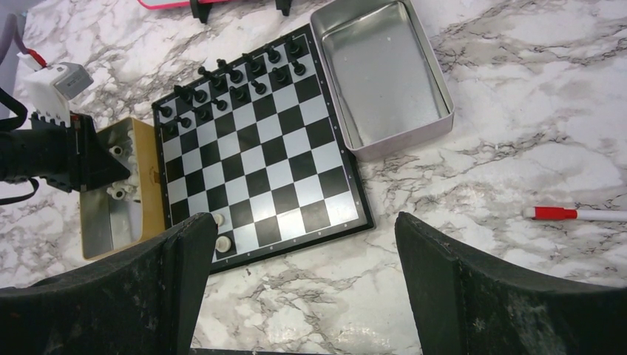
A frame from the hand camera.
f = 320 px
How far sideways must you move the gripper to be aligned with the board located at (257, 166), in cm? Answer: 6.8 centimetres left
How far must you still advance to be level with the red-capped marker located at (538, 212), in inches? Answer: 3.4 inches
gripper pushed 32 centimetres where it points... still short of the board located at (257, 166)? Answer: no
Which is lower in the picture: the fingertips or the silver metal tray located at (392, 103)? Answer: the fingertips
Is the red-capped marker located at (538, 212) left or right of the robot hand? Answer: right
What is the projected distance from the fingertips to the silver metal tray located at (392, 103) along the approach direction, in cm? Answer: 22.9 centimetres
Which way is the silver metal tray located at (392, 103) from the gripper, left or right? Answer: right
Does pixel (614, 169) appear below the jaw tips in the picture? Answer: no
